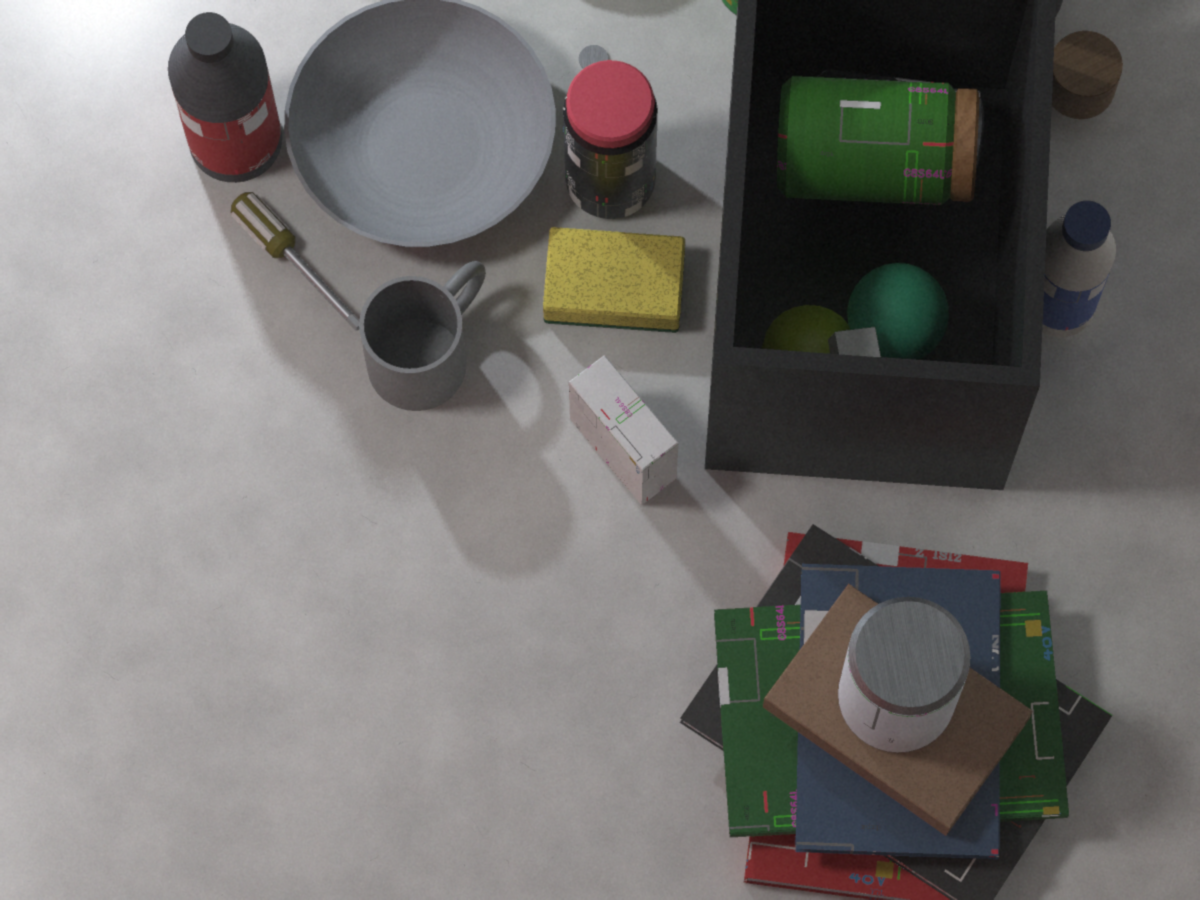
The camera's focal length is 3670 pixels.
the mug at (418, 337) camera depth: 2.48 meters.
the surface at (178, 626) z distance from camera: 2.43 meters.
camera depth of the surface at (229, 142): 2.45 meters.
depth to the box at (623, 430): 2.38 meters.
